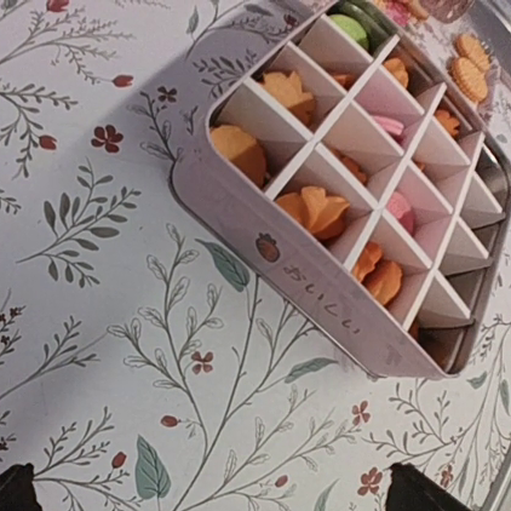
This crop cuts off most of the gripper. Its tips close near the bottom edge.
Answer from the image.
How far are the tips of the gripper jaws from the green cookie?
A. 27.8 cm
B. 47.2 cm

A. 27.8 cm

